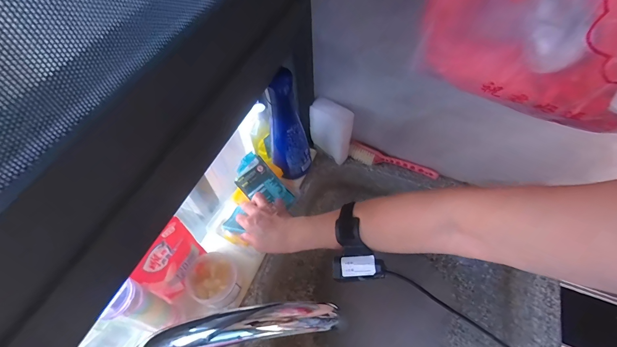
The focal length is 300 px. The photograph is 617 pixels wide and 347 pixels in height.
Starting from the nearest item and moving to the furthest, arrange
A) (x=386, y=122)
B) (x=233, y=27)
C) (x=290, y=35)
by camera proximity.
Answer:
(x=233, y=27)
(x=290, y=35)
(x=386, y=122)

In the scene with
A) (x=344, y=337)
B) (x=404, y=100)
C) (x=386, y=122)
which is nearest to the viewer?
(x=404, y=100)

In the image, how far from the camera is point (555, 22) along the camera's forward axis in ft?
0.772

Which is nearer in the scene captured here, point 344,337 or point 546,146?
point 546,146

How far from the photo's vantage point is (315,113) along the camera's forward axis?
0.638 m

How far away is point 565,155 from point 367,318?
0.540 metres

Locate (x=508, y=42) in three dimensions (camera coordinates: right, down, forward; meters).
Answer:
(0.174, -0.114, 0.261)

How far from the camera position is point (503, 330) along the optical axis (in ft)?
1.963

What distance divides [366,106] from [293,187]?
9.17 inches

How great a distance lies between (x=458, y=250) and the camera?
1.125 feet

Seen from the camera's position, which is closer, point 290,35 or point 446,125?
point 290,35

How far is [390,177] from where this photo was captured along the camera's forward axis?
70.5 cm

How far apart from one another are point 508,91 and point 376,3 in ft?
0.813

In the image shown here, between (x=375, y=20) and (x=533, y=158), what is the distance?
396mm

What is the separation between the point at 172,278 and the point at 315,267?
0.375m

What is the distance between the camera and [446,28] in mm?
275

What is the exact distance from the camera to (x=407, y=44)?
46.7 centimetres

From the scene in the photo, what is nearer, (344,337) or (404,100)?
(404,100)

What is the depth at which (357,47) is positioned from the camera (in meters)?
0.518

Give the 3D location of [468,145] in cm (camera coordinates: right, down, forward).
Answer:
(32.5, -5.7, 60.7)

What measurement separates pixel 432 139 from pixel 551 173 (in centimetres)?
22.3

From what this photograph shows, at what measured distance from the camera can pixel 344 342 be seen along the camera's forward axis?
0.701 metres

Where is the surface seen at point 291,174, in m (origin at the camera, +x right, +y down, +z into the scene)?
(-0.038, 0.002, 0.664)
